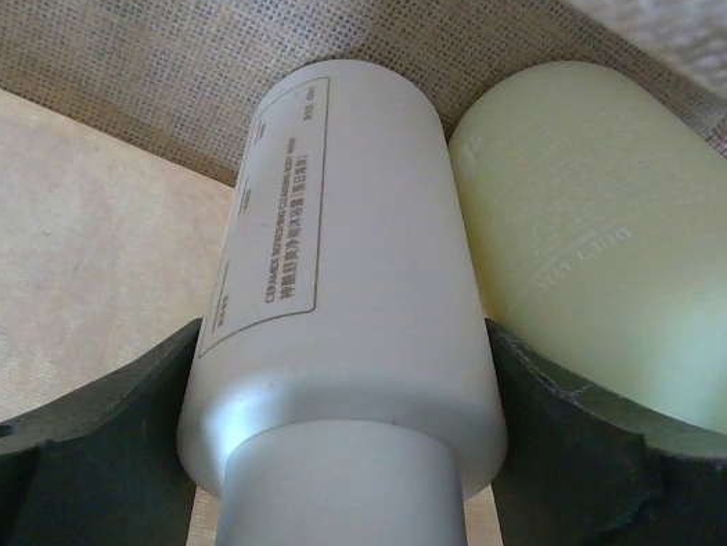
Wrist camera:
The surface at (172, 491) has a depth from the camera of 10.8 cm.
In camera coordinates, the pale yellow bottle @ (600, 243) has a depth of 12.2 cm.
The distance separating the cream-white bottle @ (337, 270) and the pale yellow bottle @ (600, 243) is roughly 6.1 cm.
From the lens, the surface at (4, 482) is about 5.5 cm away.
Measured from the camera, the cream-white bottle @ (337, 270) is 10.6 cm away.
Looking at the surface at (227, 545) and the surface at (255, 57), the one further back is the surface at (255, 57).
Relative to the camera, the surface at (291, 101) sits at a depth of 15.8 cm.
